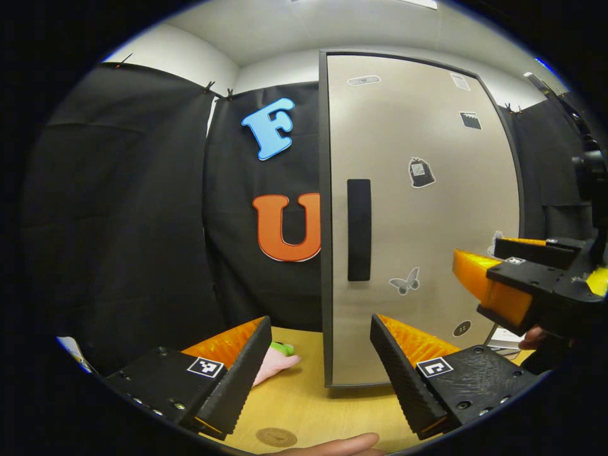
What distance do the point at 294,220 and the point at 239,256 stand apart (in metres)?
0.290

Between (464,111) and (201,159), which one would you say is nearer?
(464,111)

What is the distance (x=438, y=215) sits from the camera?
8.21 inches

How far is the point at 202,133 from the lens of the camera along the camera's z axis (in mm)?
749

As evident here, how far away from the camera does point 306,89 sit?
2.458ft

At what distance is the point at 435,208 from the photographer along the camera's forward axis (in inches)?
8.23

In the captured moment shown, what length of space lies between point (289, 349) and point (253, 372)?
1.736 feet

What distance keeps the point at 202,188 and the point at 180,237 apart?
255 mm

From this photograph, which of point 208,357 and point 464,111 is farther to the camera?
point 464,111

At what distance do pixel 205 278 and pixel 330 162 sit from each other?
0.789 m

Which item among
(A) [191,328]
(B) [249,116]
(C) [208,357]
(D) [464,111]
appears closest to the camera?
(C) [208,357]

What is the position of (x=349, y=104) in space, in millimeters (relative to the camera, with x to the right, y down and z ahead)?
(58, -202, 231)

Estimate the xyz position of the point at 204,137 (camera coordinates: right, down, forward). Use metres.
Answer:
(-0.473, -0.468, 0.763)

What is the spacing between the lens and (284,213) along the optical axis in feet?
2.481

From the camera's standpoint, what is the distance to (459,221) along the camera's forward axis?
201 millimetres

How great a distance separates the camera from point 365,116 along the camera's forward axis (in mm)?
226

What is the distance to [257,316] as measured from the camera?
791 mm

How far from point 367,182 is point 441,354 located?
0.208 meters

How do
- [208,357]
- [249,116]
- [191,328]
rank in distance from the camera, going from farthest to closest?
1. [249,116]
2. [191,328]
3. [208,357]

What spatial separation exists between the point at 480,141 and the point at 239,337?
14.86 inches

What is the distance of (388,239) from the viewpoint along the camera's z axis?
0.744ft

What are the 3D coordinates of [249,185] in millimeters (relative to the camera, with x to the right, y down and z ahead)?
(-229, -201, 800)
